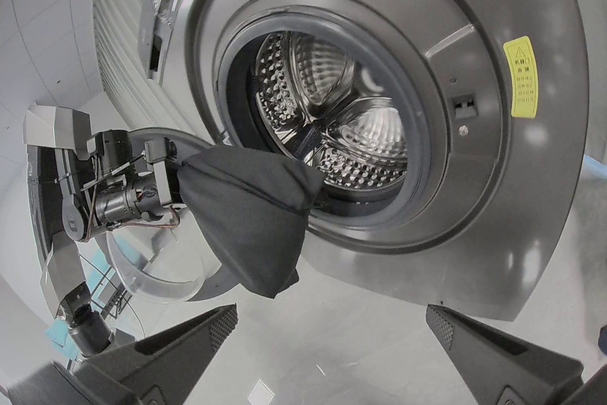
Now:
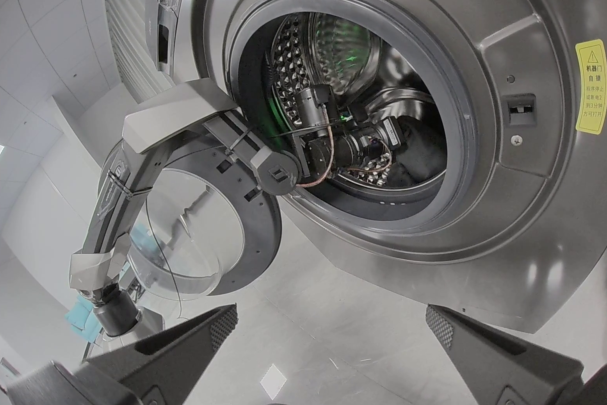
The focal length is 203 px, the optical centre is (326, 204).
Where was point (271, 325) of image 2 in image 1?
[255, 332]
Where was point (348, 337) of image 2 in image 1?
[333, 339]
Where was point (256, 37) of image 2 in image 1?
[243, 52]
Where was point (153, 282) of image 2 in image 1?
[138, 288]
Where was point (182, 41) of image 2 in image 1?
[175, 52]
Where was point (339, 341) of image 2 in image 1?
[323, 343]
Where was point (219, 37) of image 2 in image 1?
[210, 50]
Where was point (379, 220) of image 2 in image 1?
[353, 217]
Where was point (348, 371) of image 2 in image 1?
[334, 372]
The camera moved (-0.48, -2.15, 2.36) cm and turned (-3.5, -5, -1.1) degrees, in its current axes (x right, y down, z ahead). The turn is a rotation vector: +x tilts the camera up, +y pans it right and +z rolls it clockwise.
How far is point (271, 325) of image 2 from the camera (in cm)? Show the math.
Match in image 1: (255, 332)
Lens distortion: too large to triangulate
Depth: about 65.5 cm
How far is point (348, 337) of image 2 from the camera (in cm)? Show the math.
Match in image 1: (333, 339)
Lens distortion: too large to triangulate
Depth: about 49.2 cm
